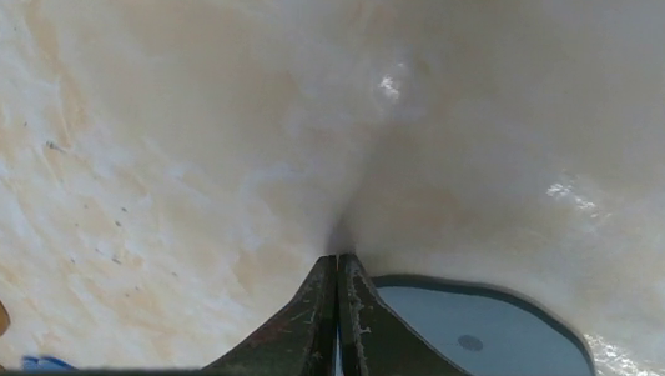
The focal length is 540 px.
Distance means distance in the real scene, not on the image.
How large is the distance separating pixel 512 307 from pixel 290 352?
0.240 ft

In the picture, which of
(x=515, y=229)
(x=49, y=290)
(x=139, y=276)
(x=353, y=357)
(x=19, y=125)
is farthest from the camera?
(x=49, y=290)

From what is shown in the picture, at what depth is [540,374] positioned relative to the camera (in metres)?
0.145

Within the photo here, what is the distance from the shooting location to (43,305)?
26.1cm

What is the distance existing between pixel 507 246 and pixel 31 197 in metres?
0.164

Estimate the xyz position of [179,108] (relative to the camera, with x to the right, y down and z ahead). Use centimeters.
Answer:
(-3.8, -2.0, 13.5)

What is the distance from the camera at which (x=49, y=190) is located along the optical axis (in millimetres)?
186

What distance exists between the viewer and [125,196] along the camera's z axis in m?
0.170

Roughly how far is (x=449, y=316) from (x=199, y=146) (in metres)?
0.080

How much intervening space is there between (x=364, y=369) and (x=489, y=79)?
0.057 m

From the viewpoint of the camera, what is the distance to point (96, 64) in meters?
0.136

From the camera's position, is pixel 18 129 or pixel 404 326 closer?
pixel 404 326

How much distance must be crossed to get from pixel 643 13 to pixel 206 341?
0.624ft

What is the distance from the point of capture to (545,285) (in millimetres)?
126

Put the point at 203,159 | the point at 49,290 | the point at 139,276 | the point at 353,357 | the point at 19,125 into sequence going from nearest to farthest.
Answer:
the point at 353,357 < the point at 203,159 < the point at 19,125 < the point at 139,276 < the point at 49,290

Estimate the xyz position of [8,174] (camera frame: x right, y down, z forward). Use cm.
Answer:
(-11.2, -0.5, 19.0)

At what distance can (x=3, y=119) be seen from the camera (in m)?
0.169

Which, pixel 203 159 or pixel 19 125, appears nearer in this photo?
pixel 203 159

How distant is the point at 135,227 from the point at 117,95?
0.056 m

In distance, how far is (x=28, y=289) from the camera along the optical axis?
0.253m

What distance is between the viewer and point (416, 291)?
14.3 cm

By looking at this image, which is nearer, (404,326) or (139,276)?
(404,326)

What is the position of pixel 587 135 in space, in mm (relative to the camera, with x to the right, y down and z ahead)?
(47, -10, 97)
